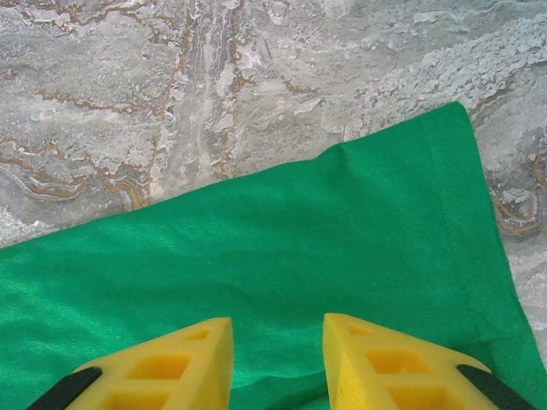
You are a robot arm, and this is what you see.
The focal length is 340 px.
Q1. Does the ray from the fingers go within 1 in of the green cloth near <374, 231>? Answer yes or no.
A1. no

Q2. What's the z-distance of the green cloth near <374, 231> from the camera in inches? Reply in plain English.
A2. 6.1 in, roughly.

